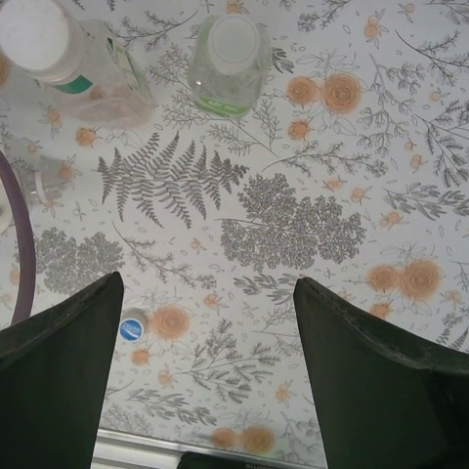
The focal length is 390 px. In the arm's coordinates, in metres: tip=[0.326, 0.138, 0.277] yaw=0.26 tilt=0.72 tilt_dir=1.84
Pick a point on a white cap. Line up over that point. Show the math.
White cap: pixel (39, 34)
Spot straight below the gripper: (214, 214)
Gap right in the image ≈ -0.085 m
Gap up in the image ≈ 0.111 m
Image right, in the arm's axes = (cos(yaw), sin(yaw)) = (cos(0.26), sin(0.26)) = (0.966, 0.257)
Image up, in the arm's axes = (-sin(yaw), cos(yaw)) = (-0.257, 0.966)
Move = gap right × image right + gap up × image up = -0.085 × (0.966, 0.257) + 0.111 × (-0.257, 0.966) = (-0.111, 0.085) m
Target = tip + move = (0.326, 0.138) + (-0.111, 0.085) = (0.215, 0.223) m
Length of the move = √((-0.111)² + 0.085²) = 0.140 m
Already lined up (within 0.02 m)? 0.140 ≥ 0.02, so no
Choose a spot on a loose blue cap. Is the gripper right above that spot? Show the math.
Loose blue cap: pixel (132, 327)
Spot straight below the gripper: (214, 214)
Gap right in the image ≈ -0.090 m
Gap up in the image ≈ -0.123 m
Image right, in the arm's axes = (cos(yaw), sin(yaw)) = (cos(0.26), sin(0.26)) = (0.966, 0.257)
Image up, in the arm's axes = (-sin(yaw), cos(yaw)) = (-0.257, 0.966)
Move = gap right × image right + gap up × image up = -0.090 × (0.966, 0.257) + (-0.123) × (-0.257, 0.966) = (-0.055, -0.142) m
Target = tip + move = (0.326, 0.138) + (-0.055, -0.142) = (0.271, -0.004) m
Length of the move = √((-0.055)² + (-0.142)²) = 0.152 m
Lined up (within 0.02 m)? 0.152 ≥ 0.02, so no
